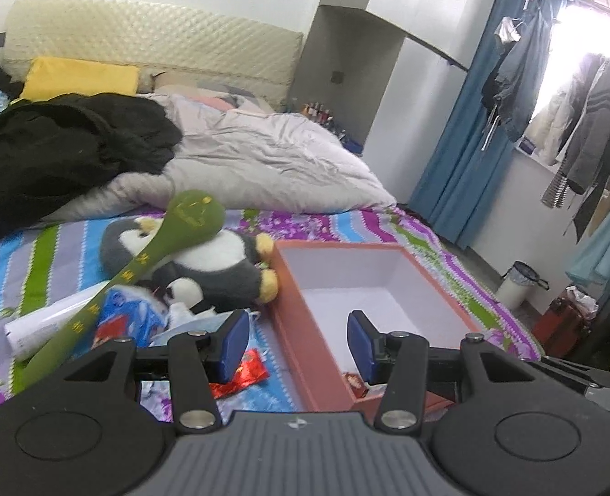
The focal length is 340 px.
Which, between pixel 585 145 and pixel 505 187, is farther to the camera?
pixel 505 187

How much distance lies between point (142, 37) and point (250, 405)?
187.8 centimetres

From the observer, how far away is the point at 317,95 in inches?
86.75

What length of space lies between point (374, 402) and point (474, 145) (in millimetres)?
2343

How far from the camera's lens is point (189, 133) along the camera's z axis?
105.4 cm

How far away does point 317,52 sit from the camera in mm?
2001

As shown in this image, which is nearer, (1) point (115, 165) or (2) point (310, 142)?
(1) point (115, 165)

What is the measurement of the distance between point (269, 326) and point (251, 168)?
0.464 m

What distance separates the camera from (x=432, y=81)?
203.6 centimetres

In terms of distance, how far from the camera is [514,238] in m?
2.158

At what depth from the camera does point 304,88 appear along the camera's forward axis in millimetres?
2125

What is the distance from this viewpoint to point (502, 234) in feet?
7.356

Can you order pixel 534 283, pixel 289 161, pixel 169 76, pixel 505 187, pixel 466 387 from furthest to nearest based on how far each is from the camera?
pixel 505 187 → pixel 534 283 → pixel 169 76 → pixel 289 161 → pixel 466 387

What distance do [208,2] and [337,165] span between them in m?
1.310

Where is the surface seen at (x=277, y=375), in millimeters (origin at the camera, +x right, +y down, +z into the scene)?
(-43, 196, 501)

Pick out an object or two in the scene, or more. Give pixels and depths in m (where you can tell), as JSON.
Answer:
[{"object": "grey duvet", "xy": [272, 162]}, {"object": "striped bedsheet", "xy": [49, 253], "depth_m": 0.516}, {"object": "grey-and-white plush penguin", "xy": [213, 267], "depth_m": 0.535}, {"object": "long green plush club", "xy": [139, 265], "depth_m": 0.474}]

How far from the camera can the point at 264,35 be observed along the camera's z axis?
176.9 cm

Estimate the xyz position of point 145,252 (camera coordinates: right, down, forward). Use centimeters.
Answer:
(-24.7, 0.8, 49.0)
